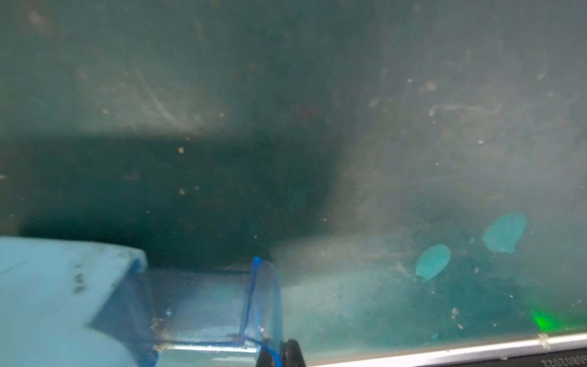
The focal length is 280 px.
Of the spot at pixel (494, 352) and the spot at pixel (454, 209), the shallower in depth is the spot at pixel (454, 209).
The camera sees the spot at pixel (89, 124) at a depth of 7.8 centimetres.
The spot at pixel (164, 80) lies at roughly 7.6 centimetres from the camera.
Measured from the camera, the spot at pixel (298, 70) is 8.0 centimetres away.
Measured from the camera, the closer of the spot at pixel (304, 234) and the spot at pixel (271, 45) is the spot at pixel (271, 45).
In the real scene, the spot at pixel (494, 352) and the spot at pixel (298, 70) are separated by 16.7 centimetres, point to point.
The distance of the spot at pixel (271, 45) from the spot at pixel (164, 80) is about 3.1 centimetres.
